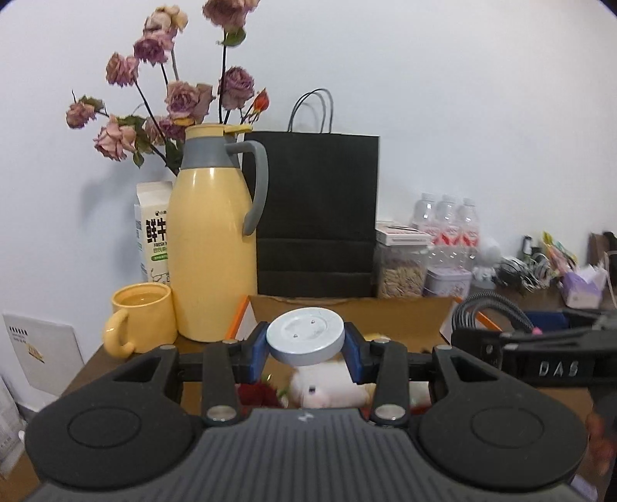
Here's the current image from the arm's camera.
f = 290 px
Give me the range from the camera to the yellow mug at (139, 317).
About 33.7cm.

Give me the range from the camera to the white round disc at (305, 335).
About 12.6cm.

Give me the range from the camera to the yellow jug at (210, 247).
About 37.2cm.

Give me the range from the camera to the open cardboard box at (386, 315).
About 41.7cm.

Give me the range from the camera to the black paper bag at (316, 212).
About 52.8cm.

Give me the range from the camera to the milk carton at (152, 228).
About 43.2cm.

